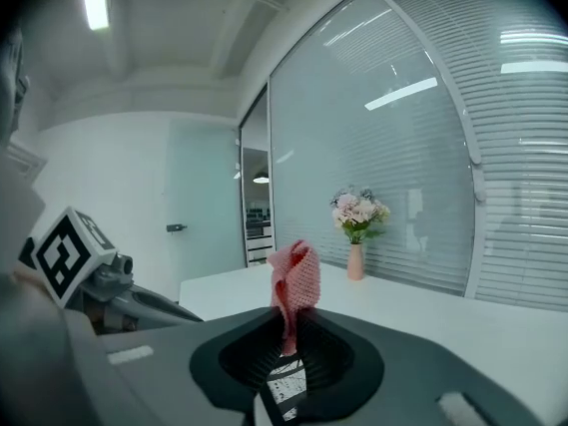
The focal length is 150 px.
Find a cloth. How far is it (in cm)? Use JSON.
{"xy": [296, 274], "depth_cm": 10.3}
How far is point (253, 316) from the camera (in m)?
0.08
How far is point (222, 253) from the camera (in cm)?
173.6
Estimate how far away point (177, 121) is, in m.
1.34
